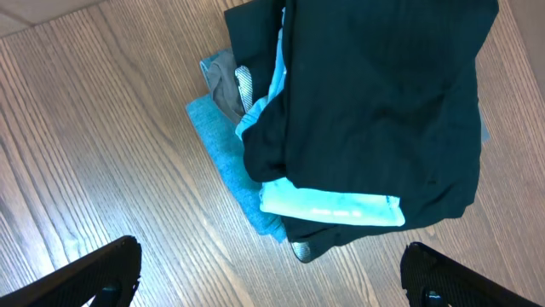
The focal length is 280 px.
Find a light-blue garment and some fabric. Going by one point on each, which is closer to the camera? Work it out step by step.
Light-blue garment: pixel (305, 204), depth ≈ 27.5 cm
Fabric: pixel (220, 75), depth ≈ 31.1 cm
Compare the depths: 27.5 < 31.1
Closer to the camera: light-blue garment
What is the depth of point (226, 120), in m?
0.316
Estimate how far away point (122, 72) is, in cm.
34.0
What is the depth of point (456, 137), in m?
0.307
